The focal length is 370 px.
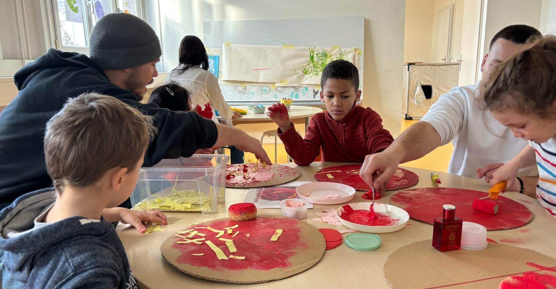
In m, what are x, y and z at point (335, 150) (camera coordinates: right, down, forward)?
(0.33, 0.04, 2.11)

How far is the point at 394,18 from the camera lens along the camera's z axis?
514cm

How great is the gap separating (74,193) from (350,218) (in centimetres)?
76

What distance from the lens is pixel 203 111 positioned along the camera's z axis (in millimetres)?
2293

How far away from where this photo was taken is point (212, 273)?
82 centimetres

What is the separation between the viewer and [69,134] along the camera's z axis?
2.34 feet

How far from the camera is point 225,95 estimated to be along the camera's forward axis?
534 centimetres

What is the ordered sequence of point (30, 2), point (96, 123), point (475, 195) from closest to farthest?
point (96, 123) < point (475, 195) < point (30, 2)

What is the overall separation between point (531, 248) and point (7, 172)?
1.41 metres

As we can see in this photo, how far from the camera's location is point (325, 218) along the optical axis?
1.16m

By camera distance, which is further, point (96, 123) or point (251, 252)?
point (251, 252)

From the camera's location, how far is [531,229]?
1050 mm

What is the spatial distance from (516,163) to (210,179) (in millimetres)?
1114

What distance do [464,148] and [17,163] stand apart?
1809 mm

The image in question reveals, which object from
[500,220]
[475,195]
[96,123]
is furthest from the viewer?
[475,195]

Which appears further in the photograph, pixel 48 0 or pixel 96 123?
pixel 48 0

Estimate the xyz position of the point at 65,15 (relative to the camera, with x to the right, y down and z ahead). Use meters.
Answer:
(-2.01, -1.22, 3.47)

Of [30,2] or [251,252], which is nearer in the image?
[251,252]

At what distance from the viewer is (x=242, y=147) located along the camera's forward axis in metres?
1.34

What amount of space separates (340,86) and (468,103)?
2.12 feet

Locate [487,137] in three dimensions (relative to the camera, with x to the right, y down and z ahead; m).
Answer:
(0.97, -0.03, 1.69)

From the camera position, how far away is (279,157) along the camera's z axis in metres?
5.03

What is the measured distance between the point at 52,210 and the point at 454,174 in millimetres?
1562
